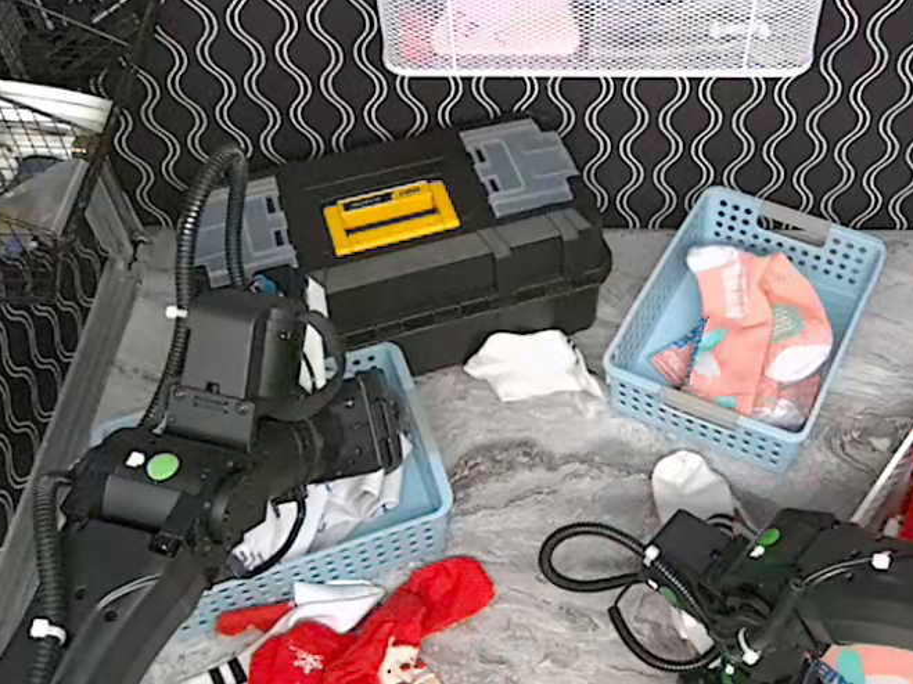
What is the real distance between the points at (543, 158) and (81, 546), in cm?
66.9
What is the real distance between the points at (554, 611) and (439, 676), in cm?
11.7
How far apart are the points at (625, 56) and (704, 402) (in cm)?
33.3
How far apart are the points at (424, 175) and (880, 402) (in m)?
0.529
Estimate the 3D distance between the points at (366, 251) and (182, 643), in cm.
38.9
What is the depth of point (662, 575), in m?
0.750
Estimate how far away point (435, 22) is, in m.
0.900
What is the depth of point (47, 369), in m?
1.113
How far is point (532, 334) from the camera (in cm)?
109.0
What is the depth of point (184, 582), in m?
0.501
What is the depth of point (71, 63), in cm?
94.8
